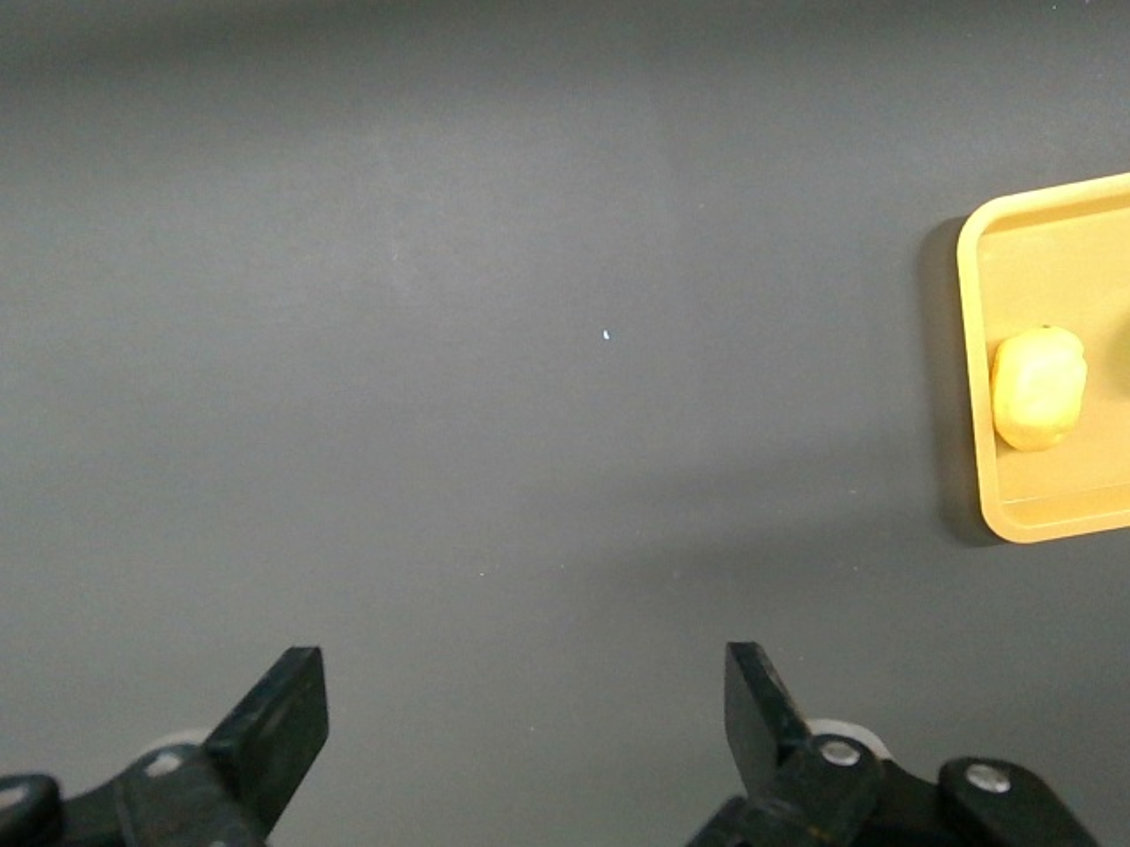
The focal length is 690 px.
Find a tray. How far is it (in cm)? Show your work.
Pixel: (1042, 254)
Opposite edges: (1043, 191), (1043, 539)
Span in the image = 539 - 191 = 348 px
Real span ≈ 26.3 cm
Distance = focal length · real span / span in the image = 690 · 26.3 / 348 = 52.1 cm
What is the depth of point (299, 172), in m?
0.524
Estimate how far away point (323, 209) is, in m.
0.528
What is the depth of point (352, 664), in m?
0.587
